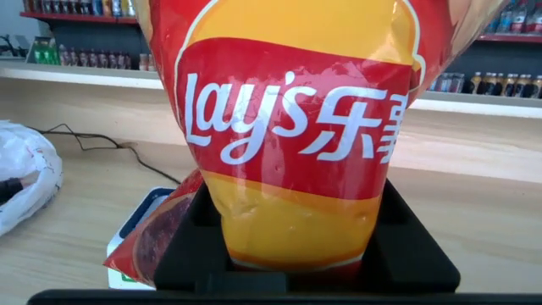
Ranking the point at <158, 194> and the point at <283, 150> by distance from the camera, which comes out farther?
point at <158, 194>
Range to the point at <322, 153>, in m?
0.061
When you look at this picture and think about how far things are from the camera, which would you say is nearer, the point at <489, 102> or the point at <450, 169>?
point at <489, 102>
Between the point at <513, 145> and the point at <365, 244>, which is further from where the shot was taken?
point at <513, 145>
Distance from the point at <450, 169> to the point at <489, 102>, in m?
0.185
